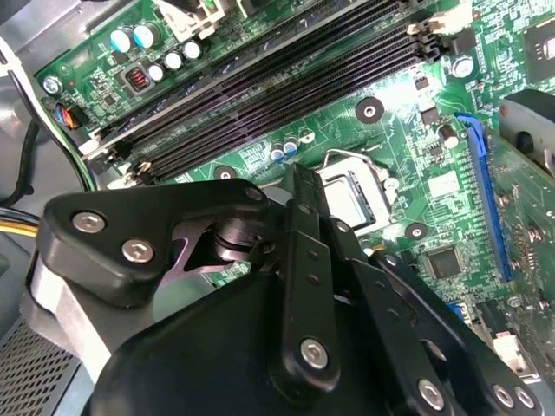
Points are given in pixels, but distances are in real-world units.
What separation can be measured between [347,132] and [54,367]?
16.2cm

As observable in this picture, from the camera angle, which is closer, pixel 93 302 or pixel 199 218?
pixel 93 302

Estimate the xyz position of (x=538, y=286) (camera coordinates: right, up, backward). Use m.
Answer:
(0.114, -0.035, -0.148)

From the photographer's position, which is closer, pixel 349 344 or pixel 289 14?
pixel 349 344

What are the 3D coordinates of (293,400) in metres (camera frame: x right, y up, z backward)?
(0.003, -0.035, -0.061)

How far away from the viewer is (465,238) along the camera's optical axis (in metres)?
0.19

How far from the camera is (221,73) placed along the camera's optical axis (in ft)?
0.39

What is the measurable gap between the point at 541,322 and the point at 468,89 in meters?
0.12

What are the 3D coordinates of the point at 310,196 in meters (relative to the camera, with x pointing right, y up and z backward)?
(0.013, 0.004, -0.137)

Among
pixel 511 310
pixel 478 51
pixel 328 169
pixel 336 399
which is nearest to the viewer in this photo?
pixel 336 399

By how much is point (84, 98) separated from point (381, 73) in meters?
0.13

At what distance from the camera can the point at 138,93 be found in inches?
5.69

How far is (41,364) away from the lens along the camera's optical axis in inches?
5.86

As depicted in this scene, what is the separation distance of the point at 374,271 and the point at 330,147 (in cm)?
7.9

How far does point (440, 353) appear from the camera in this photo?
0.310 feet

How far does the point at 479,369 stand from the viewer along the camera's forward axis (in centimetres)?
8.2

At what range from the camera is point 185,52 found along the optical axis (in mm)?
130

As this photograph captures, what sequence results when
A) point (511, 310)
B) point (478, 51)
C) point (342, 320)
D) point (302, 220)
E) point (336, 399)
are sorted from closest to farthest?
point (336, 399) < point (342, 320) < point (302, 220) < point (478, 51) < point (511, 310)

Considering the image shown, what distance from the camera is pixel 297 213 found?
0.12 metres

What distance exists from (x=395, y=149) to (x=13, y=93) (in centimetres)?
18.7

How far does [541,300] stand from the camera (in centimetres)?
14.4

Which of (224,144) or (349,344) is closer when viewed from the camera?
(349,344)

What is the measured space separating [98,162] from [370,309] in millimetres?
131
